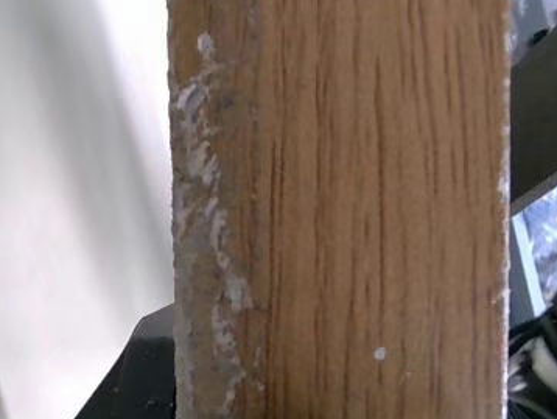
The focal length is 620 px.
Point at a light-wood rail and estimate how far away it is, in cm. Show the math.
Location: (347, 290)
Edges: (175, 272), (506, 272)
Span in pixels = 506 - 175 = 331 px
Real span ~ 3.1 cm
Distance = focal length * real span / span in pixels = 620 * 3.1 / 331 = 5.8 cm
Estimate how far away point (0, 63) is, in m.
0.181
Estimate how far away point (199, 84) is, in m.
0.059
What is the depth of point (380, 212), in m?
0.057
